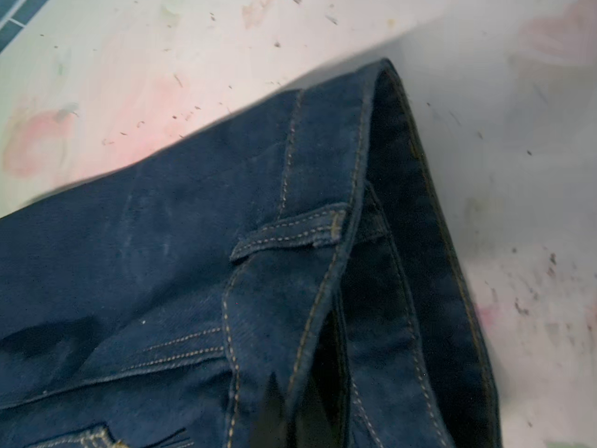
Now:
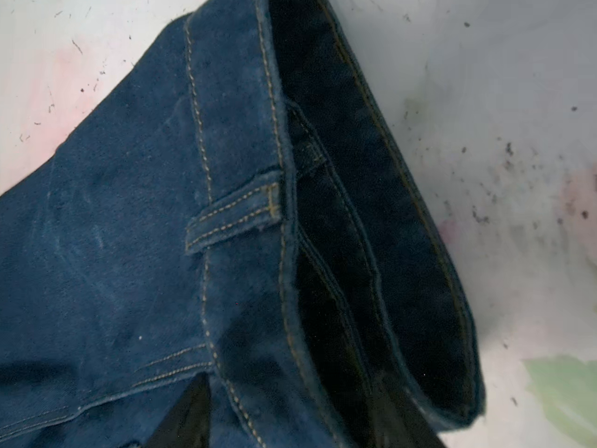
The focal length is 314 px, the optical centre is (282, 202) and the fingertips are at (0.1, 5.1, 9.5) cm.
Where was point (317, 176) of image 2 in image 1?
[377, 243]
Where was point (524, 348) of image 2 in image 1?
[546, 429]
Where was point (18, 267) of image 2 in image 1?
[76, 252]
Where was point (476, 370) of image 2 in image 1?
[497, 435]
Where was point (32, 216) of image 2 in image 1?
[101, 211]
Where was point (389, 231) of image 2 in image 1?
[432, 301]
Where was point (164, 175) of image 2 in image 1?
[234, 202]
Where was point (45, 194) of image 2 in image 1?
[125, 196]
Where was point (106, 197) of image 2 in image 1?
[186, 213]
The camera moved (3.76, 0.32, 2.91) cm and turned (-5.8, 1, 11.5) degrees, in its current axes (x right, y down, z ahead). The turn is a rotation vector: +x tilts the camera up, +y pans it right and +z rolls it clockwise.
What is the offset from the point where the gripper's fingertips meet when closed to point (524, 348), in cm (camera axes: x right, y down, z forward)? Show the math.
Same point in image 1: (546, 429)
Lens distortion: small
With the camera's turn undone = (546, 429) rotated by (5.8, -1, -11.5) degrees = (557, 330)
Parallax in x = 557 − 524 = 33 px
Pixels from centre = 557 − 282 = 275 px
Depth = (focal length × move right − pixels from centre × move ahead) / parallax = (314 × 3.76 − 275 × 2.91) / 33 = (1180.64 − 800.25) / 33 = 380.39 / 33 = 11.5 cm
Right of the camera ≈ 8.8 cm
Down from the camera ≈ 5.0 cm
From the fingertips = (right, down, depth) − fingertips = (8.8, 5.0, 11.5) − (0.1, 5.1, 9.5) = (8.7, -0.1, 2.0) cm
Between the fingers? no
